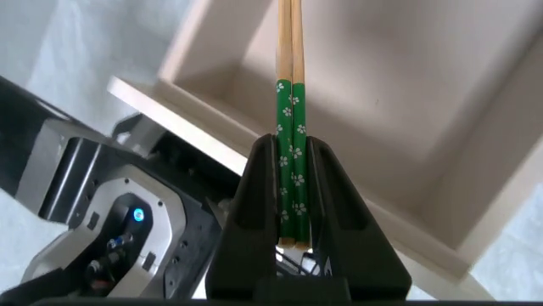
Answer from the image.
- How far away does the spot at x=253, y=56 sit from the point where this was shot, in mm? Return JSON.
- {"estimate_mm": 378}
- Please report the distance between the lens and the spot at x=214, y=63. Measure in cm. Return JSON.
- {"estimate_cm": 32.8}
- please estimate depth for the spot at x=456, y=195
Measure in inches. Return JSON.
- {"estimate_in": 10.4}
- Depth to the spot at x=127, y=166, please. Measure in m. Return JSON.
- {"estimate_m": 0.385}
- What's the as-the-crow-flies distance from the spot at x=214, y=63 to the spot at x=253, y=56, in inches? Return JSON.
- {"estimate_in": 2.8}
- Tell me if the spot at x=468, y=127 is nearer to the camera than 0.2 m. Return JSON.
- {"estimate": false}
